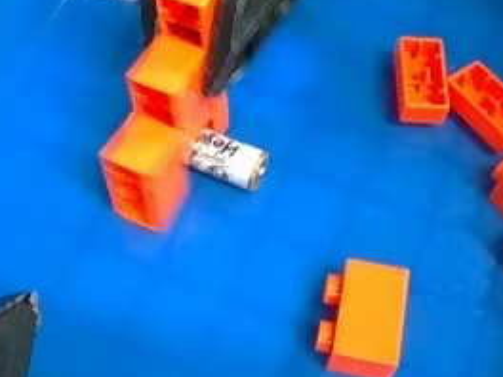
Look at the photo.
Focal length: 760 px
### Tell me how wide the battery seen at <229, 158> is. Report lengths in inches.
0.6

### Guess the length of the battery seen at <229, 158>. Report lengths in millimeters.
24

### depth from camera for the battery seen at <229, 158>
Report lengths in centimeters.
23.1

